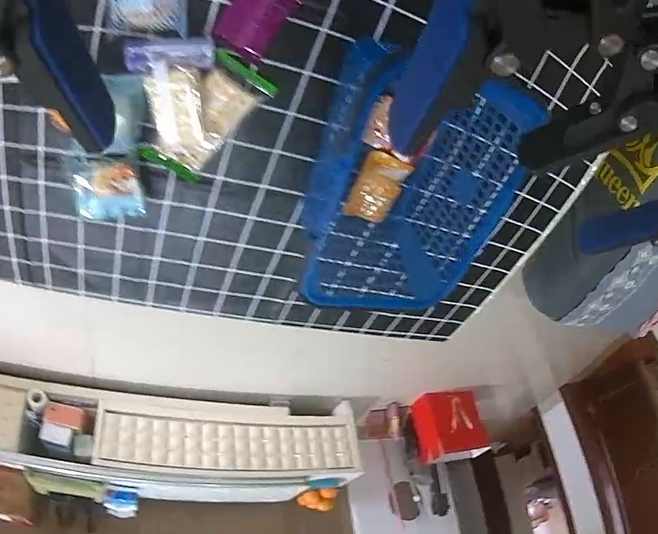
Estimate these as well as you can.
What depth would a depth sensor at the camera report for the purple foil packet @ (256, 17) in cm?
It's 30 centimeters away.
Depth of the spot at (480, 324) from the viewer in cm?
About 167 centimeters from the camera.
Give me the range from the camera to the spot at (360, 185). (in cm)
47 centimeters from the camera.
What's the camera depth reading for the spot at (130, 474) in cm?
The camera is 127 centimeters from the spot at (130, 474).
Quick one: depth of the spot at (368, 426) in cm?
215 centimeters or so.
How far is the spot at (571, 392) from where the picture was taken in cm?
About 262 centimeters from the camera.
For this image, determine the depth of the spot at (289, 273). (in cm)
That's 56 centimeters.
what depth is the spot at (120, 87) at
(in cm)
Looks like 30 centimeters.
